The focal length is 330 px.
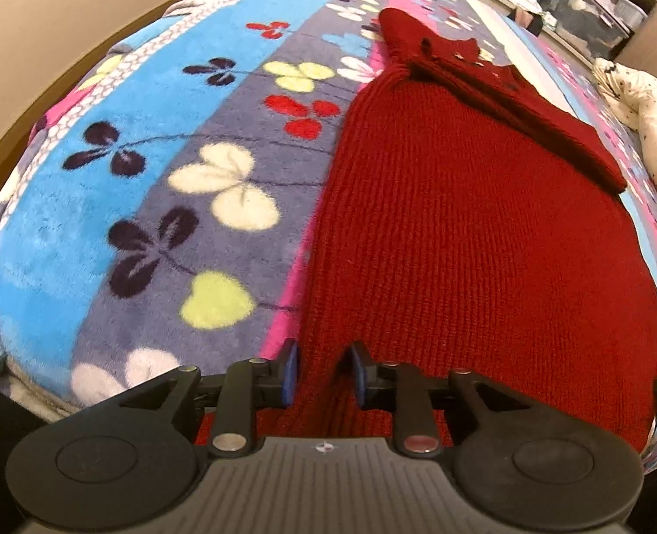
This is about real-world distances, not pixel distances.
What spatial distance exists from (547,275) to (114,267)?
0.992 feet

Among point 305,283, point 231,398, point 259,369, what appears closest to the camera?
point 231,398

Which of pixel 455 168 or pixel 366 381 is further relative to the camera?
pixel 455 168

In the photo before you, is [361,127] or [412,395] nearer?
[412,395]

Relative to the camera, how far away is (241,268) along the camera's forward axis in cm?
17.2

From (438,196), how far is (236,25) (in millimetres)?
306

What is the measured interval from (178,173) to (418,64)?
27.6 centimetres

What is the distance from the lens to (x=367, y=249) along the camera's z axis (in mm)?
189

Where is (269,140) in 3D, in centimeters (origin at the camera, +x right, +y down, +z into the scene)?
(-4.2, -9.0, 21.7)

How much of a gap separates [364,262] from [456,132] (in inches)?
7.34

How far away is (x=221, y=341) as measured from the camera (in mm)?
153

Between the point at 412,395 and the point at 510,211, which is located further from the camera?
the point at 510,211

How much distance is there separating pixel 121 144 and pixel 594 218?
47.3 cm

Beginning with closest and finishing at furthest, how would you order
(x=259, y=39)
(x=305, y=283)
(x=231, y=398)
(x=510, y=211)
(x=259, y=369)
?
(x=231, y=398) < (x=259, y=369) < (x=305, y=283) < (x=510, y=211) < (x=259, y=39)

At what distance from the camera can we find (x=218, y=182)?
7.46 inches

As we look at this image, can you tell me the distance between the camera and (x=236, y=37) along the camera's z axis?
0.28 m

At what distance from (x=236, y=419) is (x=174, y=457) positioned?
0.75 inches

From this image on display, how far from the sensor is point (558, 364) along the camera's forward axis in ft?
0.59

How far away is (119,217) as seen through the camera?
0.537 feet

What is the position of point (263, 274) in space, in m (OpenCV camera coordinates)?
(-0.035, 0.004, 0.174)

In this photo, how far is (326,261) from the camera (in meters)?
0.17

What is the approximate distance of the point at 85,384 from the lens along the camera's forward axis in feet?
0.40

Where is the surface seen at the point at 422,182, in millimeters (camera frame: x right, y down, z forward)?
(69, -62, 228)
